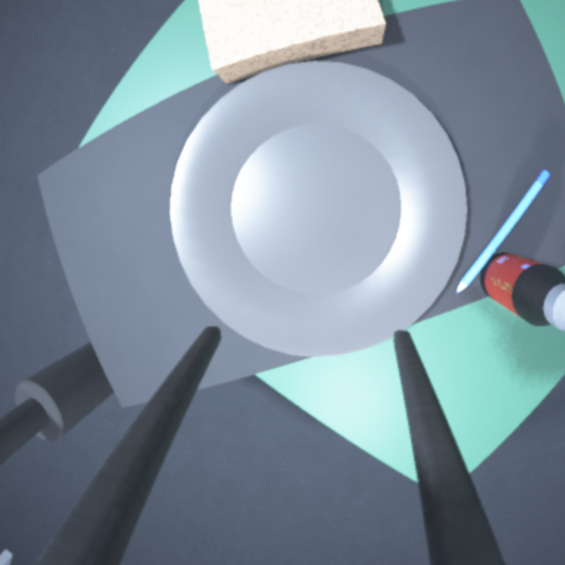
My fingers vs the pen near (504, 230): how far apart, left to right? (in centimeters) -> 15.8 cm right, roughly.
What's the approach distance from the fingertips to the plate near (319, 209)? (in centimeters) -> 24.6 cm in the pointing direction.
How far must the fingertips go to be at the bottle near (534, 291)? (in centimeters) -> About 20.8 cm.
